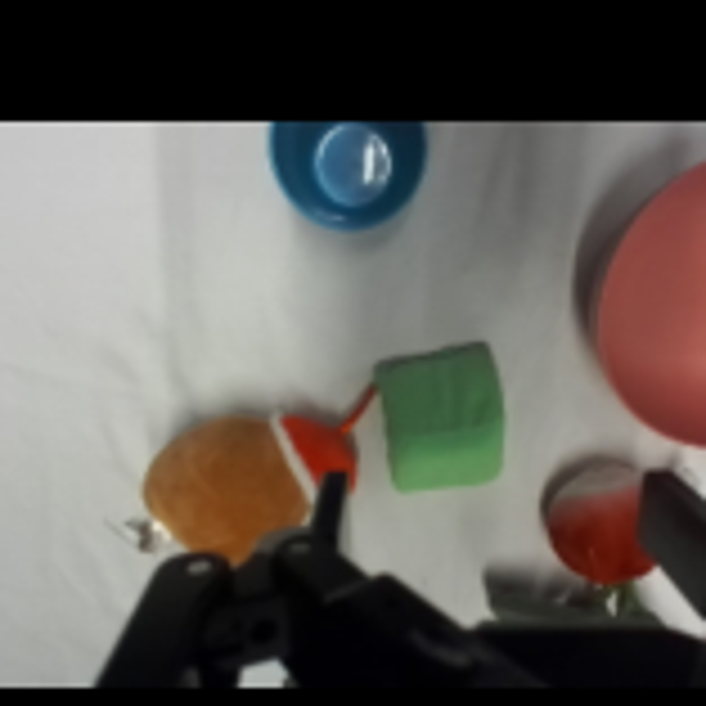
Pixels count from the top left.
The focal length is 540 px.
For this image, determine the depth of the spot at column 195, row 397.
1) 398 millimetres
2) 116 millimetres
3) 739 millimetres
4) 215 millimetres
1) 398 millimetres
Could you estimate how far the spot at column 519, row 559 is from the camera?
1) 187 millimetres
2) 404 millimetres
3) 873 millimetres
2) 404 millimetres
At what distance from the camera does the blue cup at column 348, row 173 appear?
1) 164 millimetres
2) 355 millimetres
2) 355 millimetres
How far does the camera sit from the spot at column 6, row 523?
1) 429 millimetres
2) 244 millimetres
1) 429 millimetres
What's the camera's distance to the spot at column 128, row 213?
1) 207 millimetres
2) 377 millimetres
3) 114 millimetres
2) 377 millimetres
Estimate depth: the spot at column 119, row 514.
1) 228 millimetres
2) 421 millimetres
2) 421 millimetres
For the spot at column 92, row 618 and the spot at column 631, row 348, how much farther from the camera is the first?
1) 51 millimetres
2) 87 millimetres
2) 87 millimetres
